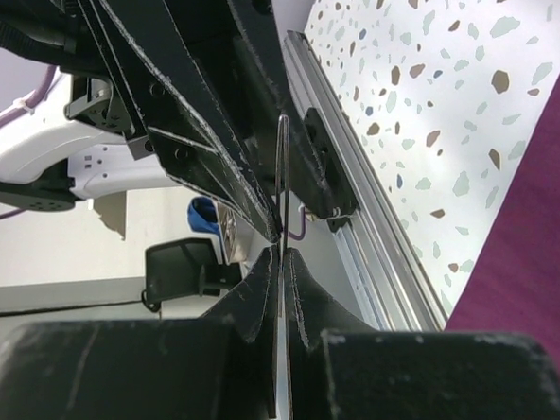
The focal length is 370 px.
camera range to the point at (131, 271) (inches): 97.0
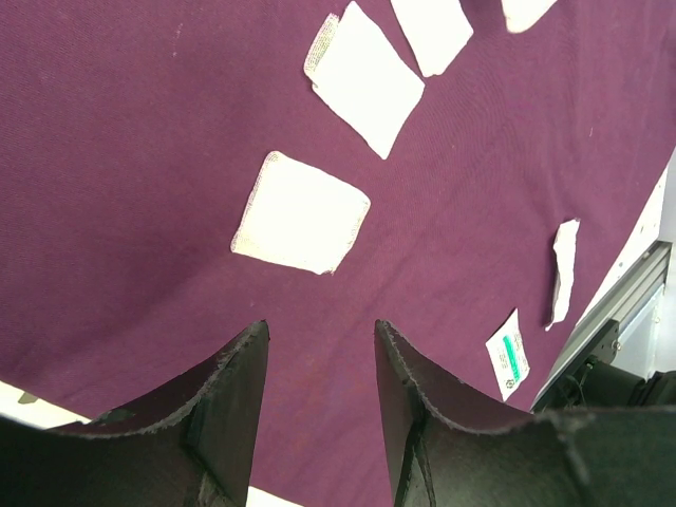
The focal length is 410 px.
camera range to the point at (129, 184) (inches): 6.2
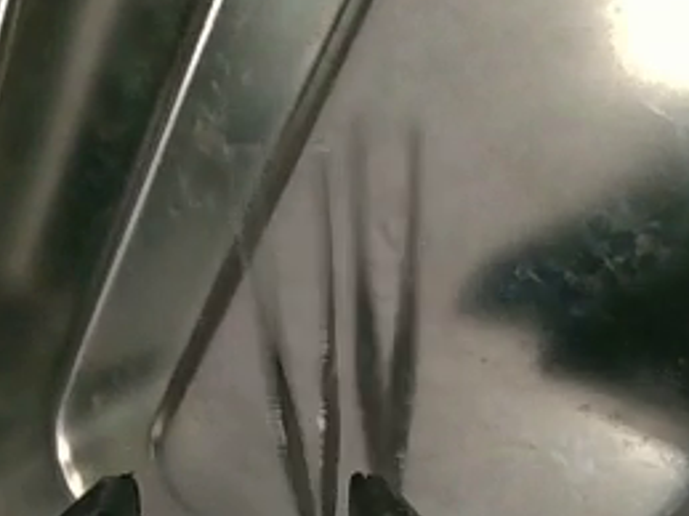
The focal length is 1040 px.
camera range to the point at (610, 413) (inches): 6.4
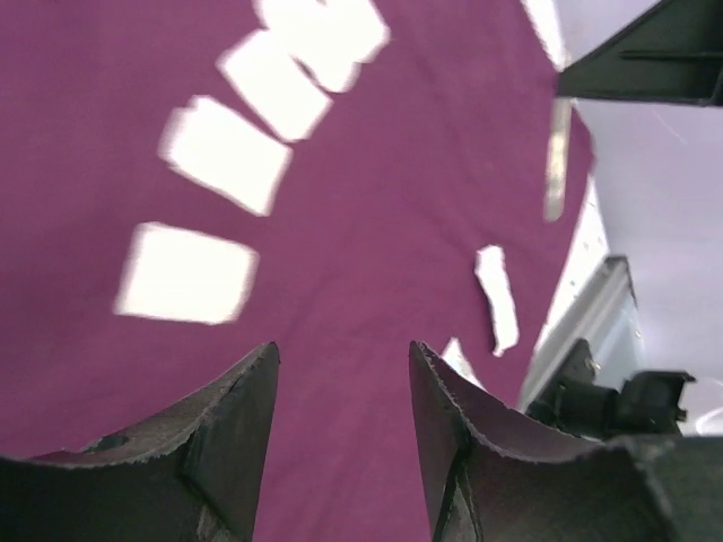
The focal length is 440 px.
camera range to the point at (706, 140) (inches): 21.6
